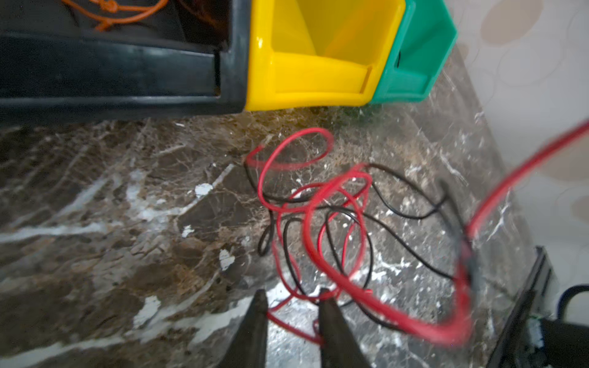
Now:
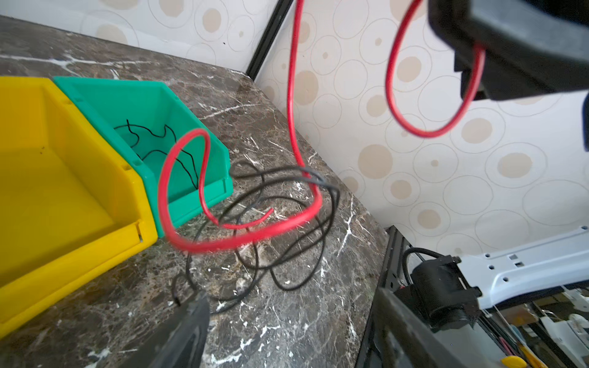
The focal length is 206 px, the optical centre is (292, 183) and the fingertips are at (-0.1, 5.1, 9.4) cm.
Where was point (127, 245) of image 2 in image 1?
[349, 88]
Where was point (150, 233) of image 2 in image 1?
[370, 89]
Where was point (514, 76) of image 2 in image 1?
out of view
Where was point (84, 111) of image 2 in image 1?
out of view
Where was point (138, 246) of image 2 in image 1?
[359, 97]
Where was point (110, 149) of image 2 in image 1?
out of view
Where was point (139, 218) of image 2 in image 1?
[374, 63]
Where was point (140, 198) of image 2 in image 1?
[390, 34]
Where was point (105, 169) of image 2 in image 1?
out of view
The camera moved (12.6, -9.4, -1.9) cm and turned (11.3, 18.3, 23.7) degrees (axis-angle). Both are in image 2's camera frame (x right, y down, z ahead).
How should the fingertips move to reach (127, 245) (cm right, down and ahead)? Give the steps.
In image 1: (349, 88)
Lens distortion: small
Corrected for the turn = (349, 88) rotated by (-11.3, -18.3, -23.7) degrees = (250, 133)
Parallax in x = 250 - 127 = 123 px
Pixels from centre = 250 - 292 = -42 px
Depth = (focal length * move right - pixels from centre * move ahead) / parallax = (206 * 12.6 - (-42) * (-1.9)) / 123 = (2595.6 - 79.8) / 123 = 2515.8 / 123 = 20.5 cm
Right of the camera: about -16.4 cm
Down from the camera: about 5.7 cm
Offset = (right, down, depth) - fingertips = (-16.4, 5.7, 20.5) - (-0.1, 5.1, 9.4) = (-16.3, 0.6, 11.1) cm
Would the fingertips close on that exact spot? no
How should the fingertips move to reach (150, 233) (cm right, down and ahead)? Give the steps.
In image 1: (370, 89)
Lens distortion: small
Corrected for the turn = (370, 89) rotated by (-11.3, -18.3, -23.7) degrees = (268, 129)
Parallax in x = 268 - 150 = 118 px
Pixels from centre = 268 - 292 = -24 px
Depth = (focal length * move right - pixels from centre * move ahead) / parallax = (206 * 12.6 - (-24) * (-1.9)) / 118 = (2595.6 - 45.6) / 118 = 2550 / 118 = 21.6 cm
Right of the camera: about -14.9 cm
Down from the camera: about 4.9 cm
Offset = (right, down, depth) - fingertips = (-14.9, 4.9, 21.6) - (-0.1, 5.1, 9.4) = (-14.8, -0.2, 12.2) cm
Would the fingertips close on that exact spot? no
